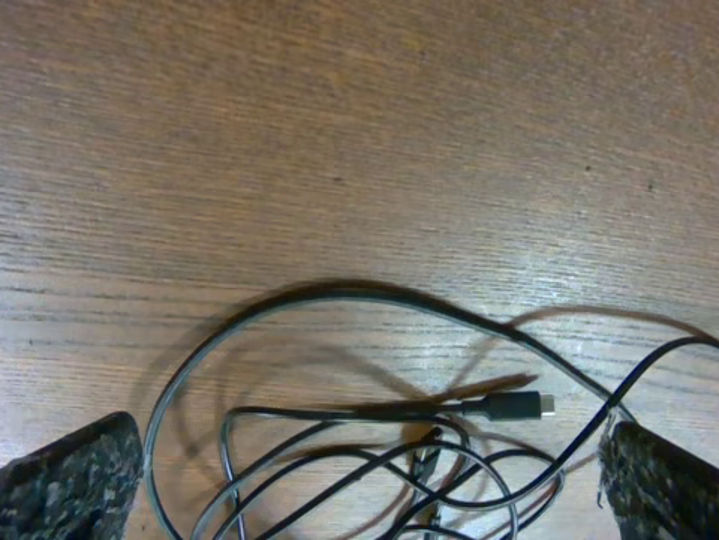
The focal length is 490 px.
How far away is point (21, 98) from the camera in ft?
0.442

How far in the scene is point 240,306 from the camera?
176 millimetres

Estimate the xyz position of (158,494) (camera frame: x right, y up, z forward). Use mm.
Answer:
(-90, -100, 221)

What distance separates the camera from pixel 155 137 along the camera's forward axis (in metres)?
0.144

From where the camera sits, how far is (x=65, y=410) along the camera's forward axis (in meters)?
0.190

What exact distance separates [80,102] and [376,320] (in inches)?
4.62

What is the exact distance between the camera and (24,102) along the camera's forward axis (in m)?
0.135

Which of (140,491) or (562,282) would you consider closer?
(562,282)

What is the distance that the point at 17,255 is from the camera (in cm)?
15.7

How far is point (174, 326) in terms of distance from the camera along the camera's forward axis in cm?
17.7

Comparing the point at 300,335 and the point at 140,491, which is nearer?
the point at 300,335

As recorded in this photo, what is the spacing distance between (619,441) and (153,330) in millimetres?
151

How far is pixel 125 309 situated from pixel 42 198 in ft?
0.143

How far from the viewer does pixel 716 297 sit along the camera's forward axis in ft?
0.669

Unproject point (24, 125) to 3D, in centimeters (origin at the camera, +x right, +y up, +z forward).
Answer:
(-9.3, 4.0, 13.8)

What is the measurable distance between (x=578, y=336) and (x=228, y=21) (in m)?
0.177

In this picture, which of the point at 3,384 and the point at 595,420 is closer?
the point at 3,384

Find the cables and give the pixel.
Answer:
(397, 450)
